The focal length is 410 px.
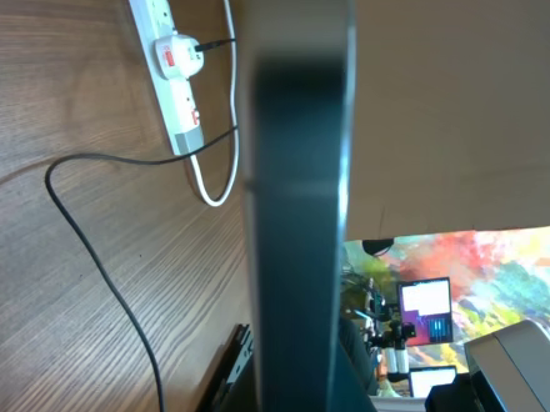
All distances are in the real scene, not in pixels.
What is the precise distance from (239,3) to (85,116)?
1.736 feet

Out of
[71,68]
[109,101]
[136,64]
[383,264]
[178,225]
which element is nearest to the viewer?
[71,68]

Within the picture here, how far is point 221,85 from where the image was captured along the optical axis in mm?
724

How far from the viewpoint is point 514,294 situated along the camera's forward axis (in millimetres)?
2497

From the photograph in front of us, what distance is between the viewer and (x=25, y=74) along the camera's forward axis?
1.174ft

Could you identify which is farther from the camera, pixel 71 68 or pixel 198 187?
pixel 198 187

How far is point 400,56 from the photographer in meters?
0.826

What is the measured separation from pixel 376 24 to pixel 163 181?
56.3 centimetres

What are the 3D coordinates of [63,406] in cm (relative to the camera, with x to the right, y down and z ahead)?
(-18.5, 17.6, 36.2)

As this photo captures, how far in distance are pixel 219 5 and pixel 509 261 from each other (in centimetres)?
242.1

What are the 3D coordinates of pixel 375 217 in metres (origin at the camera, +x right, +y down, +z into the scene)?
(0.244, 0.029, 0.967)

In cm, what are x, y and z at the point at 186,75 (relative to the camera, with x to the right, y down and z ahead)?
(-11.1, -16.6, 52.5)

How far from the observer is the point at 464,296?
2581 millimetres

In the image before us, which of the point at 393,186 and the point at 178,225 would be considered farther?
the point at 393,186

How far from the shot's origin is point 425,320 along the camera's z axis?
256.1cm

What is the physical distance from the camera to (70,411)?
1.215 ft

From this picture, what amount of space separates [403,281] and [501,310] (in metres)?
0.670

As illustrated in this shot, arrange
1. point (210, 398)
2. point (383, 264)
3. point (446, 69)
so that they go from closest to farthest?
1. point (210, 398)
2. point (446, 69)
3. point (383, 264)

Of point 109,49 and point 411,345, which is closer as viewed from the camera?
point 109,49

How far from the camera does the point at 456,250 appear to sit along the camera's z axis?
2.497 metres

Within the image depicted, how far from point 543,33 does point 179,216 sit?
0.779 m

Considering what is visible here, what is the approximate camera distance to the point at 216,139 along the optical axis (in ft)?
2.259

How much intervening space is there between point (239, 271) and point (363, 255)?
2.035 meters
